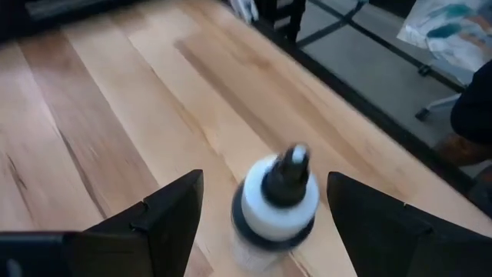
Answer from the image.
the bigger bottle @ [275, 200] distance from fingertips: 2.9 cm.
